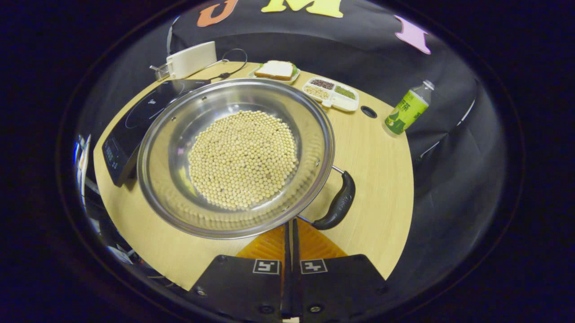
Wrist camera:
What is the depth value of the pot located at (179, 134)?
0.194 m
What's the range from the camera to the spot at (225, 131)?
0.223 m
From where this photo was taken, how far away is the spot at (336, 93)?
0.342 m
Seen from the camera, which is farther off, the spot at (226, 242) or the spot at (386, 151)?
The spot at (386, 151)
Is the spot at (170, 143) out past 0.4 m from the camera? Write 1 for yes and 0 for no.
0
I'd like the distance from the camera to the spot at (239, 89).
0.217 m
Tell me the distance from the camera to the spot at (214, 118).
0.227 m
